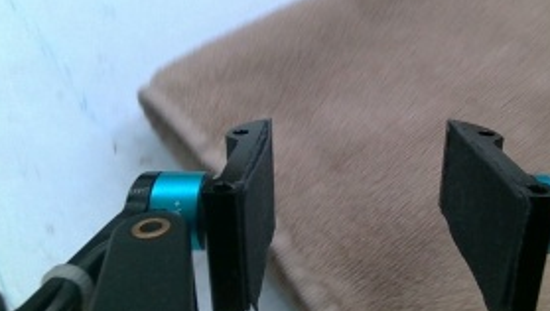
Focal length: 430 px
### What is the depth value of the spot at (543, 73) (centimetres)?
Depth: 19.7cm.

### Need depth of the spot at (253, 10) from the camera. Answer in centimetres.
Close to 22.9cm.

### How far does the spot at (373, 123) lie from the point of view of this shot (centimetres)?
About 18.6cm from the camera.

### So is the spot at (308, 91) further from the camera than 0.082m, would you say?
Yes.

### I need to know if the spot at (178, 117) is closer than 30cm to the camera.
Yes.

